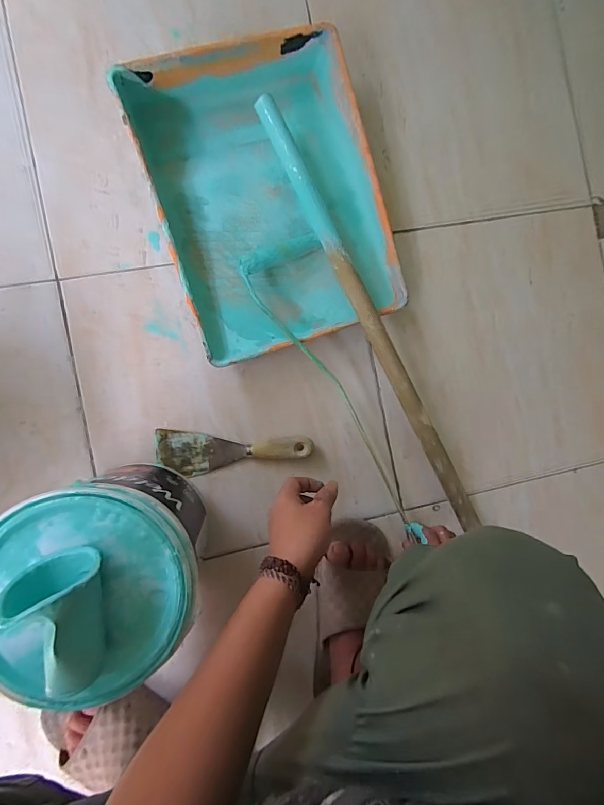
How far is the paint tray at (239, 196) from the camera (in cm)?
51.8
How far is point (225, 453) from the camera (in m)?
0.52
